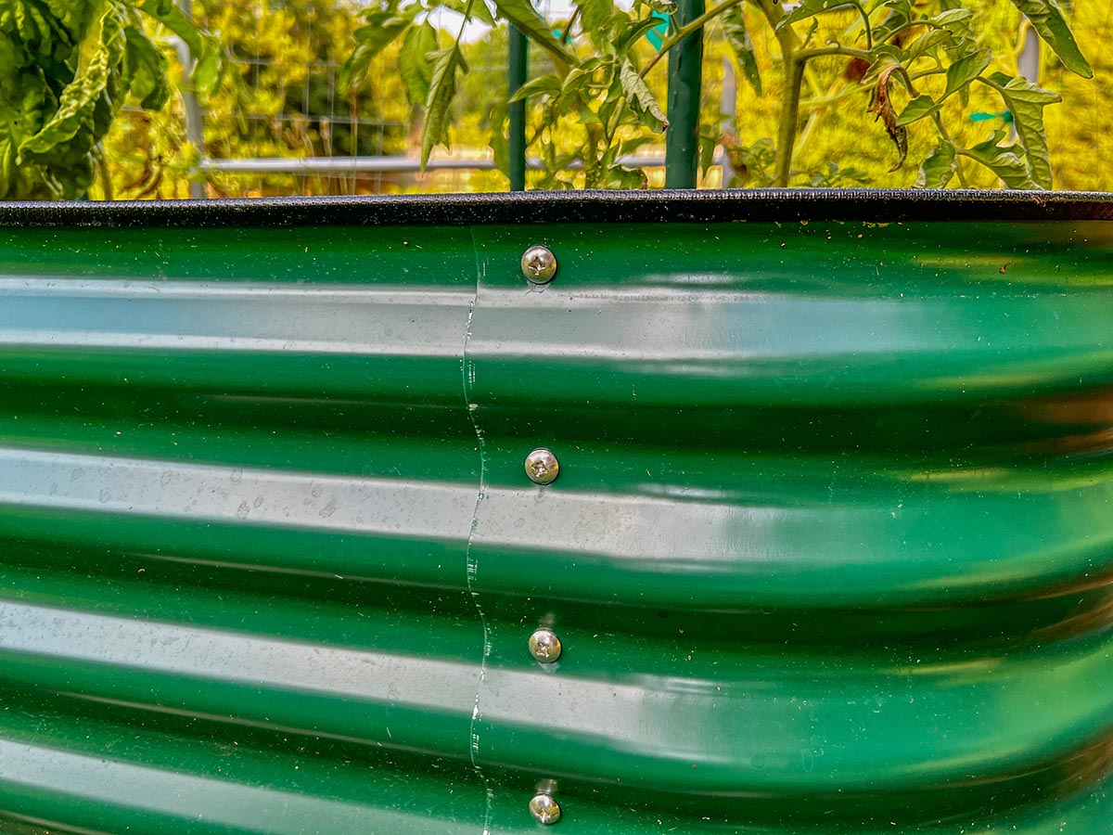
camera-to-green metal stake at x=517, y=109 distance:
92.6 cm
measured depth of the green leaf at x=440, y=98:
72.3 cm
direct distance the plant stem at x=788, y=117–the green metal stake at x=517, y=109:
25.0 cm
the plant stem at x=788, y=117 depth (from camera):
73.9 cm
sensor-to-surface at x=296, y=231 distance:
61.8 cm
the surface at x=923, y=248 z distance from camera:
56.8 cm
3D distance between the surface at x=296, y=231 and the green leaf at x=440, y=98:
15.0 cm
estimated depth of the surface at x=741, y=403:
57.2 cm
